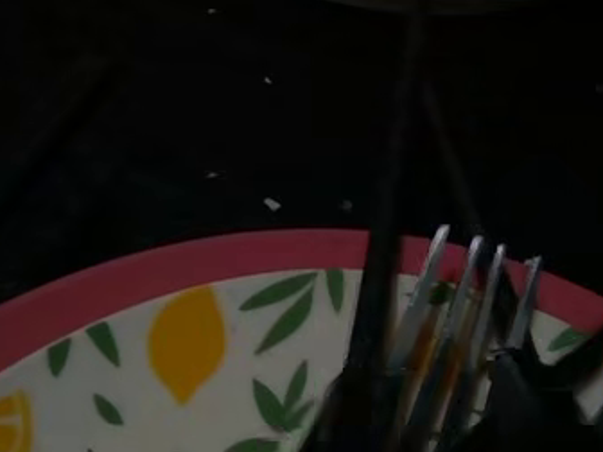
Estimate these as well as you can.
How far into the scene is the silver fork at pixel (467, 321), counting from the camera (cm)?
12.8 cm
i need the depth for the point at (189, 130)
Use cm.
17.6 cm
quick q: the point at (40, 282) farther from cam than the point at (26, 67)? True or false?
false
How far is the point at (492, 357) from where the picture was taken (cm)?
12.4 cm
